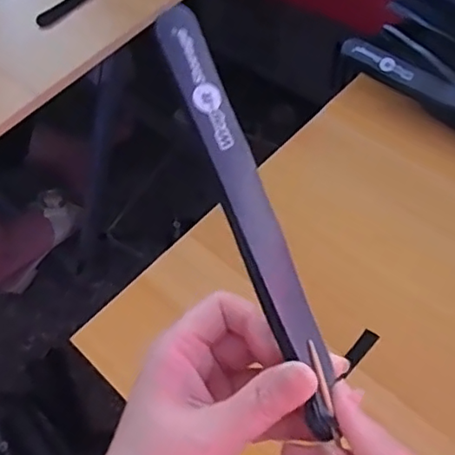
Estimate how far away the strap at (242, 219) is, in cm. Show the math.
Endpoints: (169, 9), (338, 438)
True size: about 20.6 cm
Size in pixels = sqrt((338 - 169)^2 + (438 - 9)^2) = 461 px
Focal length: about 570 px
Depth = focal length * true size / size in pixels = 570 * 20.6 / 461 = 25.5 cm
